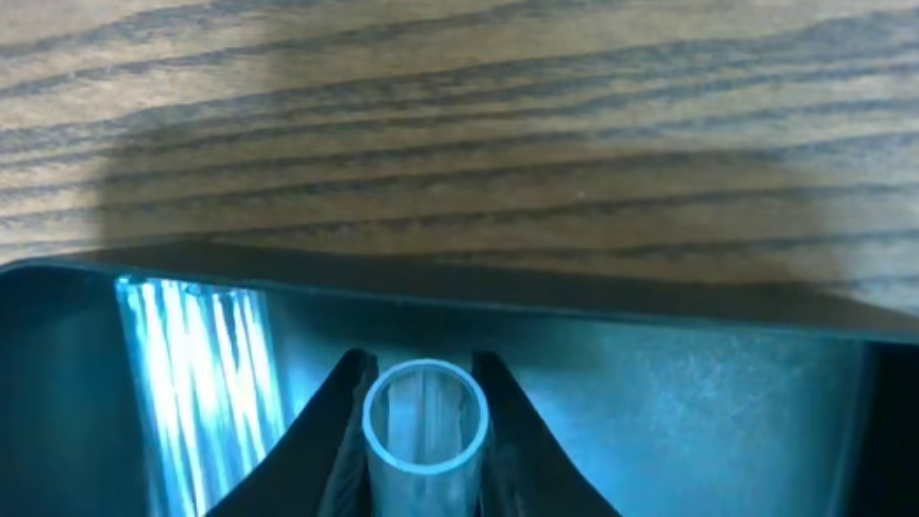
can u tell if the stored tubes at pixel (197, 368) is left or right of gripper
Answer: Left.
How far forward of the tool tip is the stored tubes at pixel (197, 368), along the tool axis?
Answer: 3 cm.
